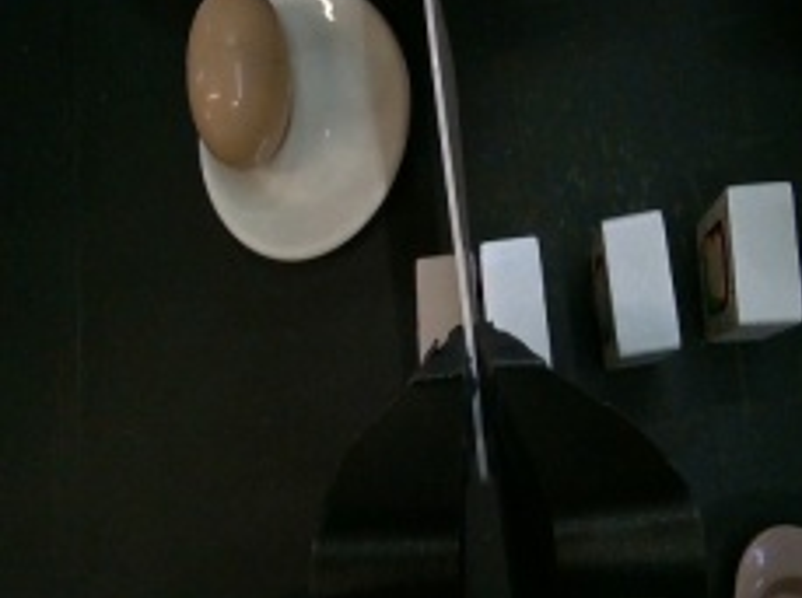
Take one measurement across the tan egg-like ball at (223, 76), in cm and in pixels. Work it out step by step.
Real size ≈ 4.4 cm
Edges: (187, 76), (288, 76)
Size in pixels = 288 − 187 = 101 px
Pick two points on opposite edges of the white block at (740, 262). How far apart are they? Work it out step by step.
Real size ≈ 3.5 cm
Edges: (702, 267), (796, 257)
Size in pixels = √((796 − 702)² + (267 − 257)²) = 95 px
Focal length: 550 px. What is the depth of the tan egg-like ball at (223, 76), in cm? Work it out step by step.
Distance from the camera = focal length × real size ÷ size in pixels = 550 × 4.4 ÷ 101 = 24.0 cm
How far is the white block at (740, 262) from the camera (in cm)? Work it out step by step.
Distance from the camera = focal length × real size ÷ size in pixels = 550 × 3.5 ÷ 95 = 20.3 cm
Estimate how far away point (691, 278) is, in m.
0.234
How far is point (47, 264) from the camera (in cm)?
29.0
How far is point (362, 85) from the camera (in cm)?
27.0
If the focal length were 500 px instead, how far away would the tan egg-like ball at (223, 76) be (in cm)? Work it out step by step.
Distance from the camera = focal length × real size ÷ size in pixels = 500 × 4.4 ÷ 101 = 21.8 cm
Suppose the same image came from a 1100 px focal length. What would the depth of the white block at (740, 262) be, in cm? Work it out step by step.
Distance from the camera = focal length × real size ÷ size in pixels = 1100 × 3.5 ÷ 95 = 40.5 cm
